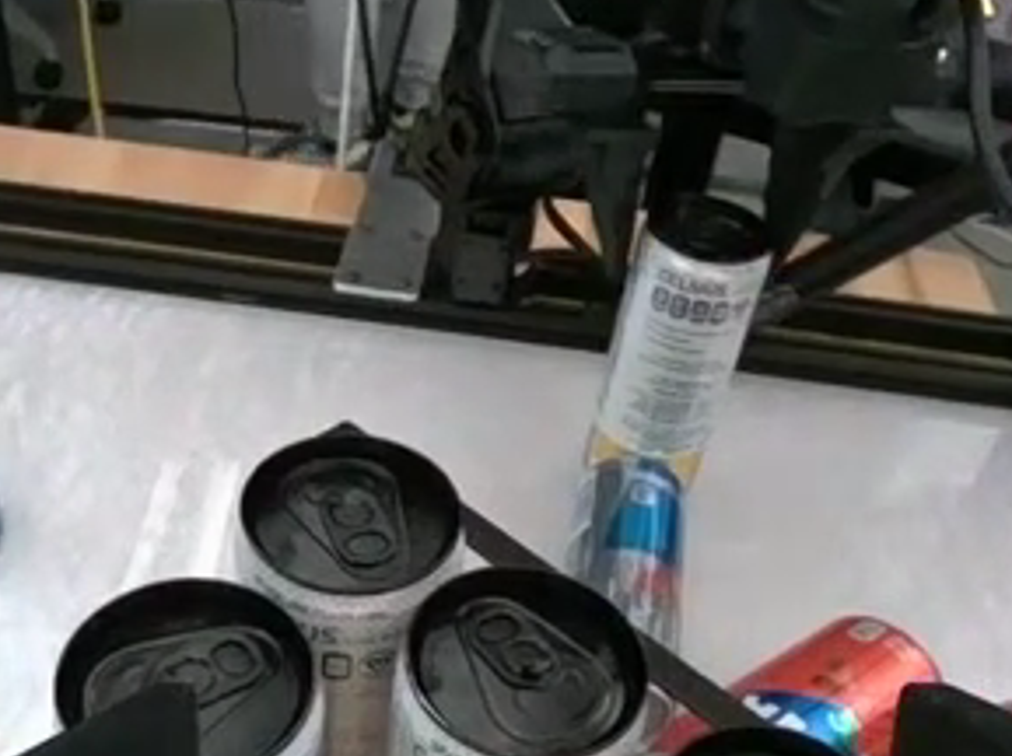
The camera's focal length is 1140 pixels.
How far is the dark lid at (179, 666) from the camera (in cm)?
24.6
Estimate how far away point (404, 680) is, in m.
0.242
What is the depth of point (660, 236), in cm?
47.0
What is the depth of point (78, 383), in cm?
60.0
